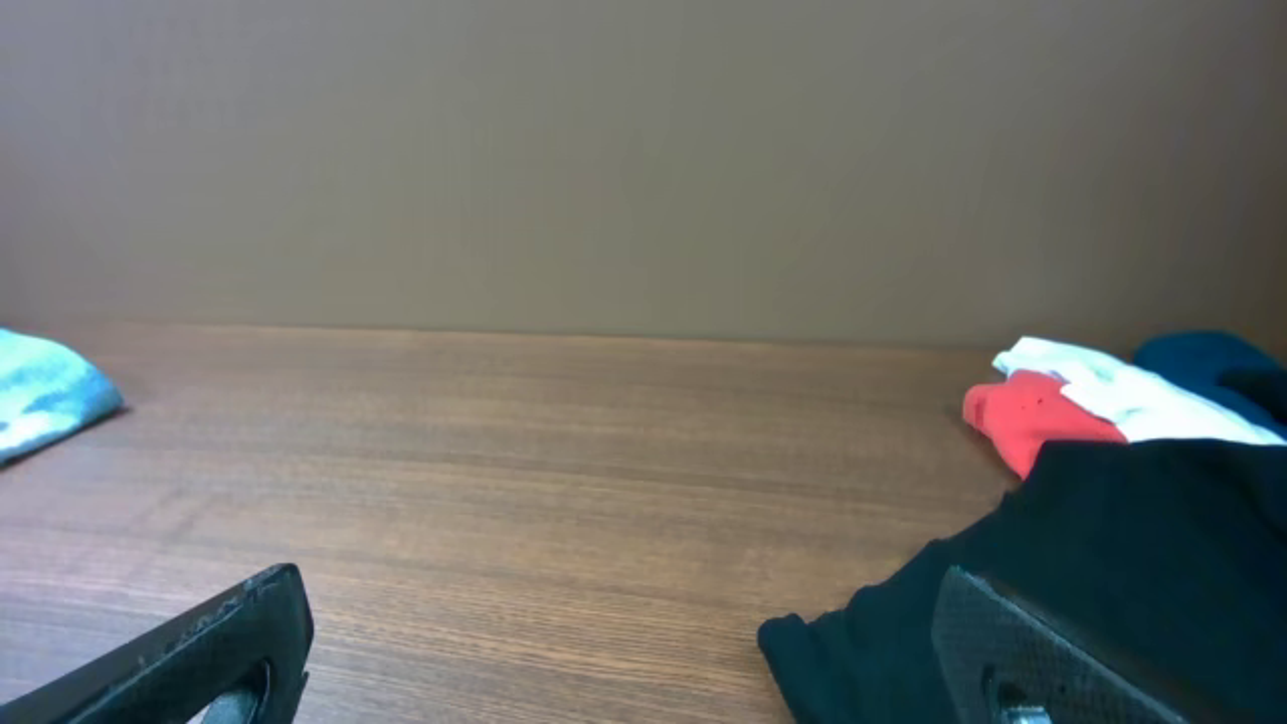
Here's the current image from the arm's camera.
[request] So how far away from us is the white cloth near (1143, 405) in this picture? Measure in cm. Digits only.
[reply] 39.6
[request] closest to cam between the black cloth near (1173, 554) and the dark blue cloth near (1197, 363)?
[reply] black cloth
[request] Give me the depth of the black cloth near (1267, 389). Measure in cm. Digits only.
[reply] 42.7
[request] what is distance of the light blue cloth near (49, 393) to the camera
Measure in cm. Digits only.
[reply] 52.3
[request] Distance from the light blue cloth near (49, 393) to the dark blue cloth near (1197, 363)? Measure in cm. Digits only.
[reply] 89.2
